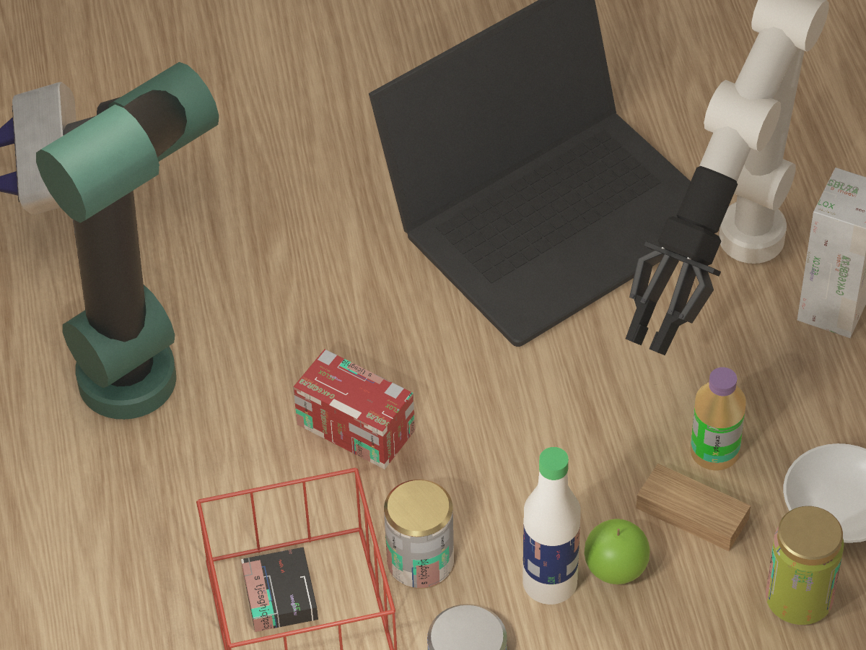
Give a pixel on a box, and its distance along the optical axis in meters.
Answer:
(279, 589), 2.750 meters

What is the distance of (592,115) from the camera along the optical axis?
10.430 feet

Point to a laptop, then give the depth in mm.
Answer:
(525, 168), 3144 mm

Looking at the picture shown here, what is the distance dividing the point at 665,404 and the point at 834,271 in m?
0.247

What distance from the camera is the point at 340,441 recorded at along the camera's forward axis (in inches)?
113.82

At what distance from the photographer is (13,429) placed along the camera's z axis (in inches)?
115.14

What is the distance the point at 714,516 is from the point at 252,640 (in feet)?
1.791

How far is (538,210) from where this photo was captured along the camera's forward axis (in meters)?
3.101

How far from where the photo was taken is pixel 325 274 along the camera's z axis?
10.041 feet

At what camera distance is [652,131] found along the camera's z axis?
3.196m

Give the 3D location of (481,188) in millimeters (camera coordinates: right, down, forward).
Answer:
(60, -168, 3123)

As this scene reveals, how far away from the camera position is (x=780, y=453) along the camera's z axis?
2.883 meters

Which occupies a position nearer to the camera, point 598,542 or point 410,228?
point 598,542

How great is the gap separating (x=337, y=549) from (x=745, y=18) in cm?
97.0

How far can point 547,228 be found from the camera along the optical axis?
10.110 ft

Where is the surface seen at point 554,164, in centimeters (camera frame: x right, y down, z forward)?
(15.1, -19.9, 314.7)

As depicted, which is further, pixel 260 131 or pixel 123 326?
pixel 260 131

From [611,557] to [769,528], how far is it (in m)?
0.204

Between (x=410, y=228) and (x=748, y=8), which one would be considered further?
(x=748, y=8)
